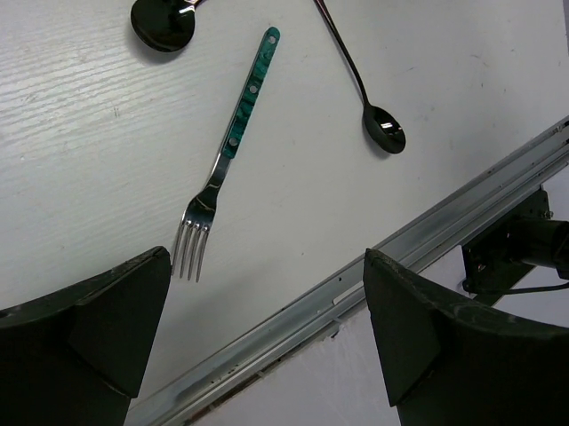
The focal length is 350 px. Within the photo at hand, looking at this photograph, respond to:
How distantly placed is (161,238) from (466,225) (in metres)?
0.375

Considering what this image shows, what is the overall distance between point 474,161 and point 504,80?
0.403 feet

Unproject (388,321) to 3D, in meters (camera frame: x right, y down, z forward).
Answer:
(0.036, 0.035, 0.114)

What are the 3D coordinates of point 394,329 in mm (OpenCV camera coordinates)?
(36, 35, 108)

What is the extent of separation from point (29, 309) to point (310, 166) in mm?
265

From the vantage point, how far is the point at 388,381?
115 mm

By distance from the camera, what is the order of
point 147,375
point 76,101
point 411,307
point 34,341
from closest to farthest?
point 34,341, point 411,307, point 76,101, point 147,375

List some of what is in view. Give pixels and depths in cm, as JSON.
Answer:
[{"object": "teal fork", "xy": [236, 132], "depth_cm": 27.3}, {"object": "table", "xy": [81, 115], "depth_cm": 23.0}, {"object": "black spoon", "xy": [163, 22], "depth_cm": 23.1}]

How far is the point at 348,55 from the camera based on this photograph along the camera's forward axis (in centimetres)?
32.7

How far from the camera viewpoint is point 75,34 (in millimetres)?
225

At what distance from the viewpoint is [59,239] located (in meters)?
0.230

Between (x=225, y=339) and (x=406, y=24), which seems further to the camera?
(x=406, y=24)

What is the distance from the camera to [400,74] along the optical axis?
0.366 metres

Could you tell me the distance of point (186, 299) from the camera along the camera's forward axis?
27.6 centimetres

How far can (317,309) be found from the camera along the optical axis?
0.342m

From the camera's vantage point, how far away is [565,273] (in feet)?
1.359

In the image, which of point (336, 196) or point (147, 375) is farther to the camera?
point (336, 196)

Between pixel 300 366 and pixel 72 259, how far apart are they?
0.719 ft
